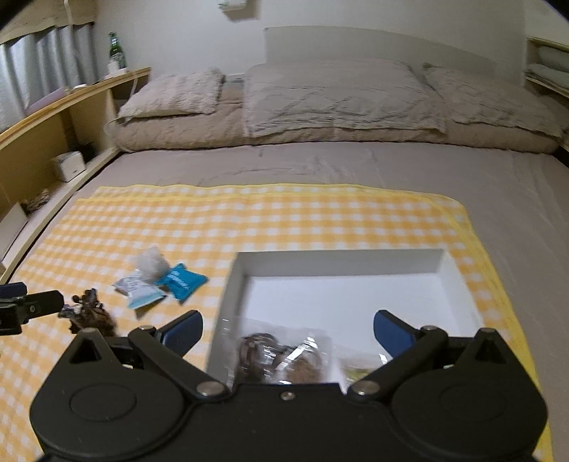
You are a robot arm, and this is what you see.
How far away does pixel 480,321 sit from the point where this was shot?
approx. 25.7 cm
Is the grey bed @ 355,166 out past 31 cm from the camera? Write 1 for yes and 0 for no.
1
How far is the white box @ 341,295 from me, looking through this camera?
approx. 36.7 cm
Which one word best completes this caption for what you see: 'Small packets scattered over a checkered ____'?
Cloth
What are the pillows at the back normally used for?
They support a person's head while they rest or sleep.
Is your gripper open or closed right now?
It's open
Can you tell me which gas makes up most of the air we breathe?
Nitrogen gas
